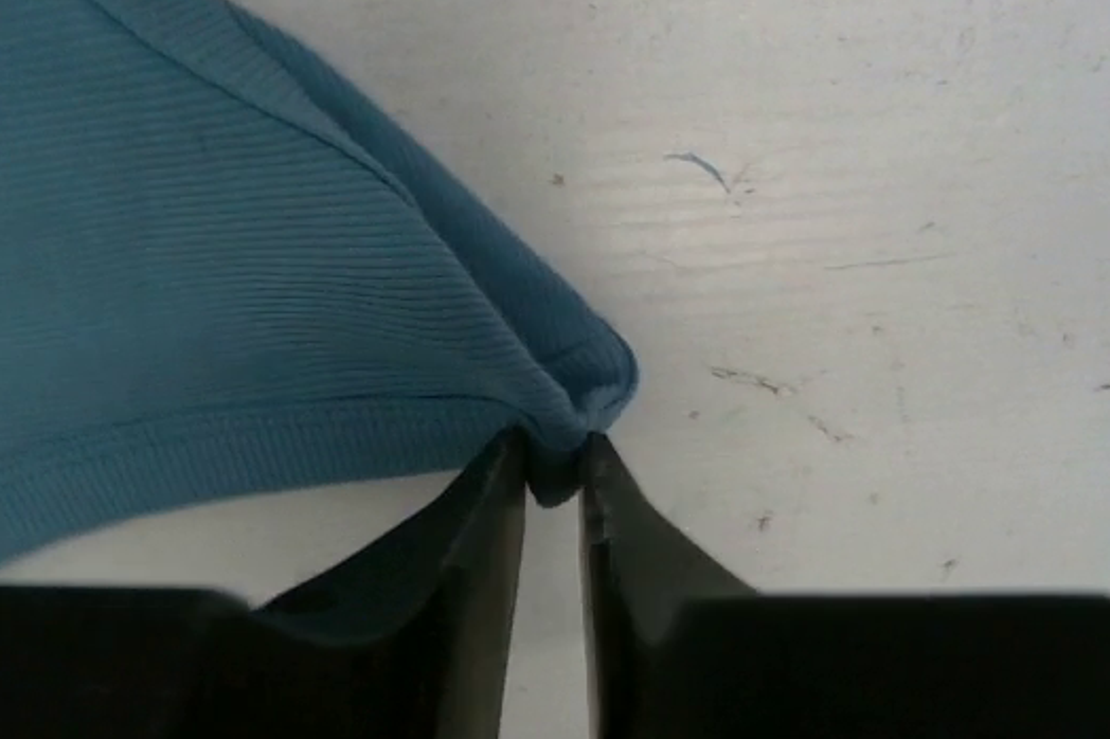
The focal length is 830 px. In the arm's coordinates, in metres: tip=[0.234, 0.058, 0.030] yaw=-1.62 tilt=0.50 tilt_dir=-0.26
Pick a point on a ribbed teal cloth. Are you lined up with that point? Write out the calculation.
Ribbed teal cloth: pixel (198, 284)
Going straight down, the gripper lands at: (549, 433)
Offset right in the picture ≈ -0.062 m
Offset up in the picture ≈ 0.028 m
Picture right, in the arm's axes = (cos(yaw), sin(yaw)) = (cos(-1.62), sin(-1.62)) = (-0.049, -0.999)
Picture up, in the arm's axes = (-sin(yaw), cos(yaw)) = (0.999, -0.049)
Move = offset right × picture right + offset up × picture up = -0.062 × (-0.049, -0.999) + 0.028 × (0.999, -0.049) = (0.031, 0.061) m
Target = tip + move = (0.234, 0.058) + (0.031, 0.061) = (0.265, 0.119) m
Length of the move = √(0.031² + 0.061²) = 0.068 m
Lined up (within 0.02 m)? 0.068 ≥ 0.02, so no
